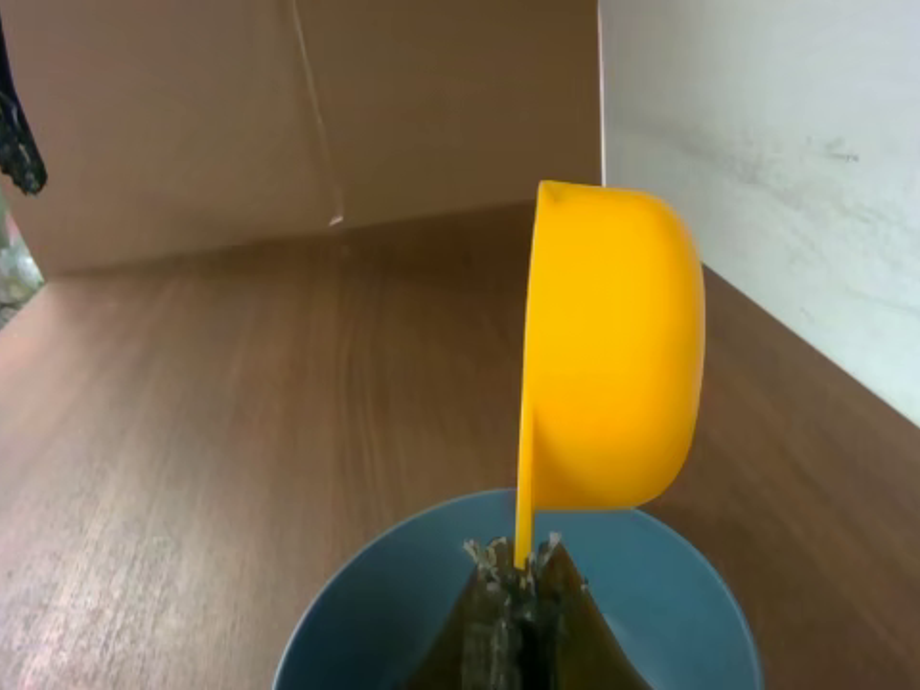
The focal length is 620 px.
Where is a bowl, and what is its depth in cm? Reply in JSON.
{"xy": [374, 620], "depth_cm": 26.5}
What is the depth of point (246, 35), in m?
0.777
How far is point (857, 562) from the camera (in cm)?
36.5
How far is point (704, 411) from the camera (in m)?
0.496
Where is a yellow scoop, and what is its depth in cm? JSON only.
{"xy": [612, 363], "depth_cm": 9.5}
